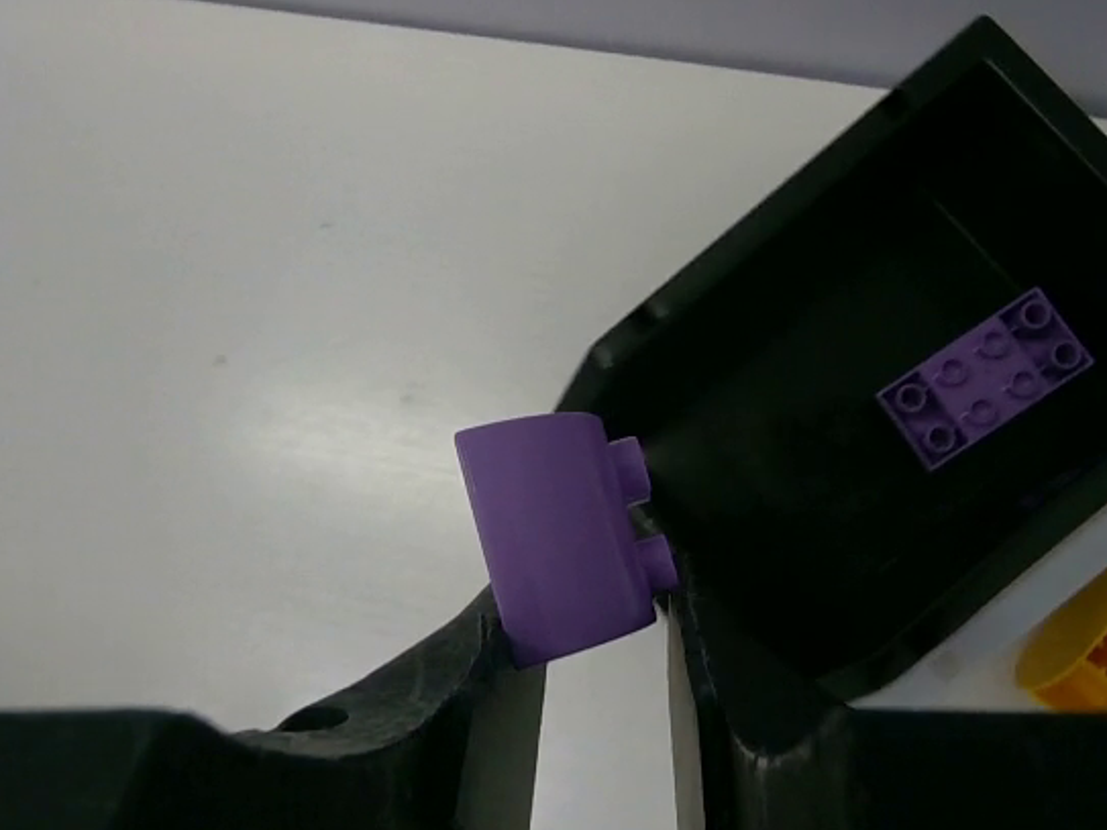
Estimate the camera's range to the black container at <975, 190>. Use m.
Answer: approx. 0.264 metres
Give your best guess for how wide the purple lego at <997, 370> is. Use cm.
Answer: approx. 3.1 centimetres
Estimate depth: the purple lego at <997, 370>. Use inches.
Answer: approx. 10.3 inches
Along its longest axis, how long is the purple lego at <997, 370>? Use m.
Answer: approx. 0.063 metres
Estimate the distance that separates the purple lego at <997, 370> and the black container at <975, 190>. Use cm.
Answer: approx. 6.0 centimetres
